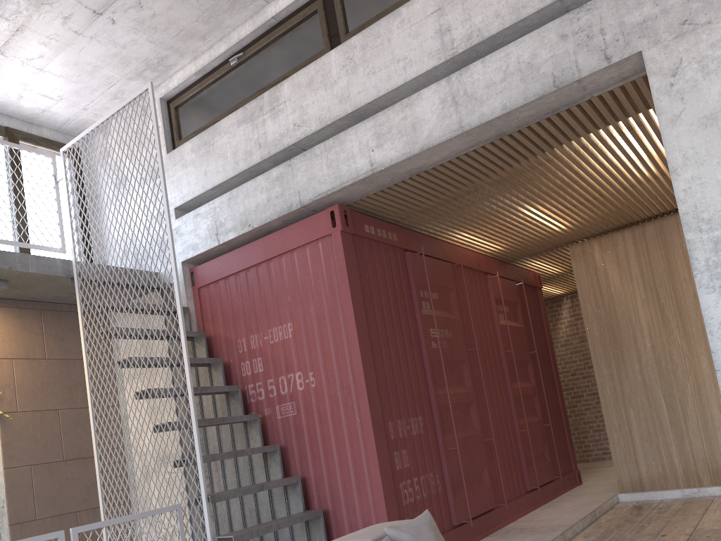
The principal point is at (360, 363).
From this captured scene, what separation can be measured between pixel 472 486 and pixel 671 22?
4.12 m

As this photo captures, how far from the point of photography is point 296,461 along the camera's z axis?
17.7 ft

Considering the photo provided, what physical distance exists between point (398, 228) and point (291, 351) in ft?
5.25

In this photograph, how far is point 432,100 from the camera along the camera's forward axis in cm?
447

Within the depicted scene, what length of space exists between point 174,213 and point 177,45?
60.1 inches

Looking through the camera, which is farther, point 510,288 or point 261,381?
point 510,288

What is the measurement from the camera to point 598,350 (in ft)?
24.8

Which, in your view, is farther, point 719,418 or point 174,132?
point 719,418

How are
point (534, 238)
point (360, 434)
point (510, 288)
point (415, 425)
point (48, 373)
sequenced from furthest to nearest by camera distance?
point (510, 288) > point (534, 238) > point (48, 373) > point (415, 425) > point (360, 434)

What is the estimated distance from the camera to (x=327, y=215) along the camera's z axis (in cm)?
517

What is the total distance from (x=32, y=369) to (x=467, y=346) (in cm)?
437

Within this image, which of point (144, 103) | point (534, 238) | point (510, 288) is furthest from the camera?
point (510, 288)

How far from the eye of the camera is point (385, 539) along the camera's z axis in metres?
2.92

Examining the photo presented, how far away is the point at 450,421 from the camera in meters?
6.00

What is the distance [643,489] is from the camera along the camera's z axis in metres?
7.27

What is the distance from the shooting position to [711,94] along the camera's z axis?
3.44 metres

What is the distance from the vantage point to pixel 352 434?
5.04 meters

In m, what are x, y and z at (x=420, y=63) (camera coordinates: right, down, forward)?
(0.44, -2.20, 4.53)

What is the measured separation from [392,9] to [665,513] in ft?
17.7

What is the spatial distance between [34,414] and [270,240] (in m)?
2.79

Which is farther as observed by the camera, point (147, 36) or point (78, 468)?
point (78, 468)

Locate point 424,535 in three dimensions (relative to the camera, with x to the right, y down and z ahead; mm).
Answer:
(320, 854, 3066)

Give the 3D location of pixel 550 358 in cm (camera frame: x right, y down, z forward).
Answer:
(273, -7, 884)
